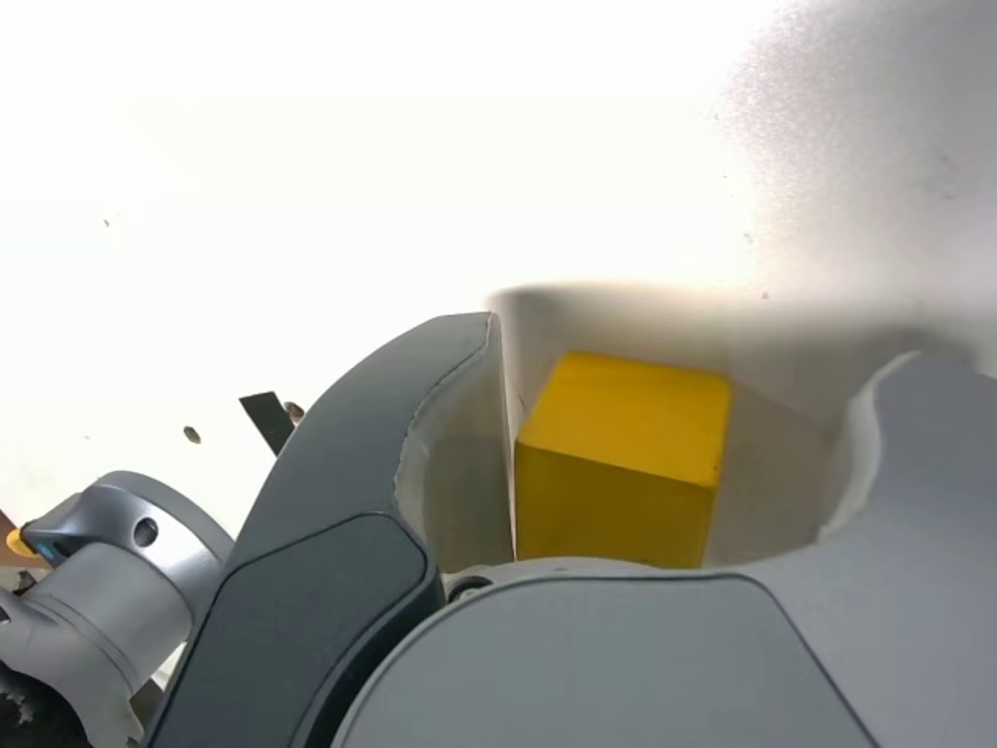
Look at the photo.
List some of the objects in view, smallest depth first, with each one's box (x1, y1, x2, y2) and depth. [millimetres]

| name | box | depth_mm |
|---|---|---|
| yellow cube | [516, 352, 732, 567] | 116 |
| black rectangular piece | [240, 391, 294, 455] | 218 |

